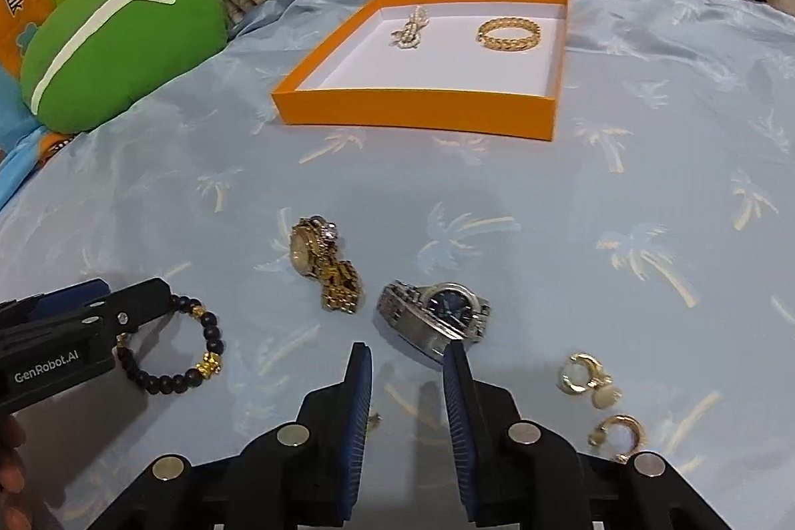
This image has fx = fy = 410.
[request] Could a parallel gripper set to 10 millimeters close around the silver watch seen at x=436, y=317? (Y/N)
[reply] N
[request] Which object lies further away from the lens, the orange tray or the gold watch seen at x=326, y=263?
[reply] orange tray
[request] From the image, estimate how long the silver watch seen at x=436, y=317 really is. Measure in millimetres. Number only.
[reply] 42
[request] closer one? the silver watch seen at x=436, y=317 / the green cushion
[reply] silver watch
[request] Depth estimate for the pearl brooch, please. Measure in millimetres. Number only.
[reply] 358
